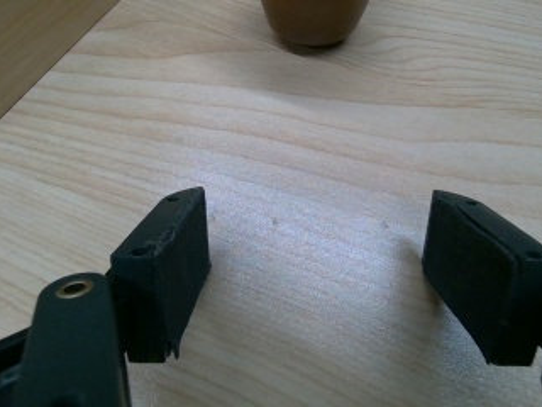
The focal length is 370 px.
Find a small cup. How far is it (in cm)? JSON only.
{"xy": [314, 22], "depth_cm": 13.4}
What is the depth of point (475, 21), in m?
0.16
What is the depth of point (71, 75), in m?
0.14
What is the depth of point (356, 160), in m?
0.12
